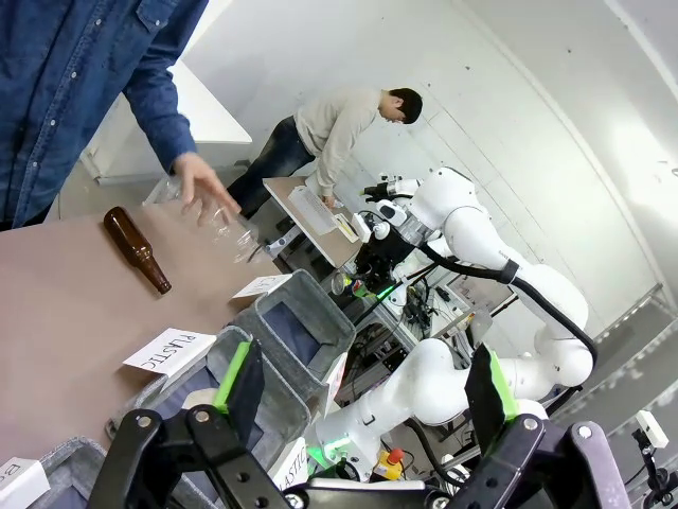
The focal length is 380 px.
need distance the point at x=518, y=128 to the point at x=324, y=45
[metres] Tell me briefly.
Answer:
The distance of the point at x=518, y=128 from the point at x=324, y=45 is about 1.73 m.
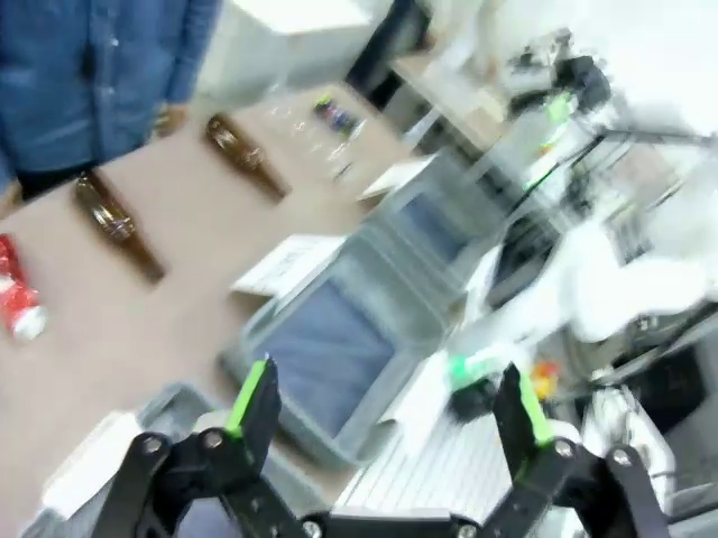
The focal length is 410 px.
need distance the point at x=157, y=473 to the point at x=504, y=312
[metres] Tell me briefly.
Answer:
The distance of the point at x=157, y=473 from the point at x=504, y=312 is about 0.87 m.
